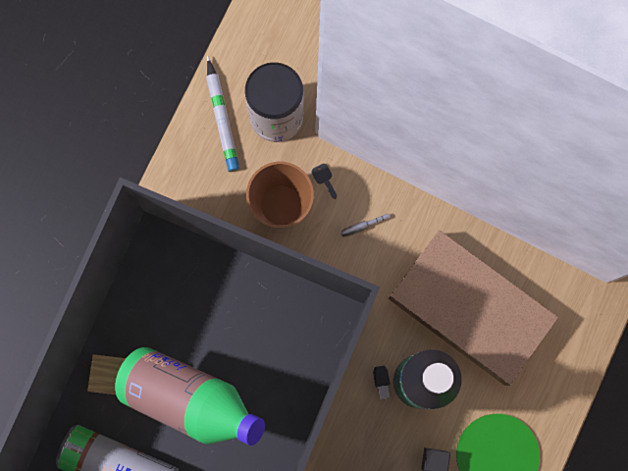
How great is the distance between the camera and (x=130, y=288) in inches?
53.42

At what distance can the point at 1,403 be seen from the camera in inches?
83.54

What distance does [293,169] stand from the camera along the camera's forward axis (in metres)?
1.313

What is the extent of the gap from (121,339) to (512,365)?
0.461 m

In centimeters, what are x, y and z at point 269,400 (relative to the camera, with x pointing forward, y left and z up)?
(133.9, 5.3, -19.5)

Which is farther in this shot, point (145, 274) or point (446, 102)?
point (145, 274)

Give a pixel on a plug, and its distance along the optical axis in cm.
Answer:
[362, 226], 136.2 cm

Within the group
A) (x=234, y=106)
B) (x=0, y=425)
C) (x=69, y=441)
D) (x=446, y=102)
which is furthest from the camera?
(x=0, y=425)

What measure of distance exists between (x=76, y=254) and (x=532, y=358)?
42.80 inches

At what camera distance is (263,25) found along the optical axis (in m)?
1.409

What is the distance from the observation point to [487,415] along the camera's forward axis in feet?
4.388

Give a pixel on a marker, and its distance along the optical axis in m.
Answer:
(222, 118), 1.376 m

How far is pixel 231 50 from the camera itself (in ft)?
4.606

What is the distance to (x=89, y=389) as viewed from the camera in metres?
1.296

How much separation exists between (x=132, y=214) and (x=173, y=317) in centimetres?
13.5

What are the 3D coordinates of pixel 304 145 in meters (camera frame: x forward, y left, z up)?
(1.387, 0.011, 0.110)

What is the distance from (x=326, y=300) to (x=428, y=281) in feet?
0.411

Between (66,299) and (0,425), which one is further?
(0,425)

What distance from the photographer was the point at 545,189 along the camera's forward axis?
1.119 m
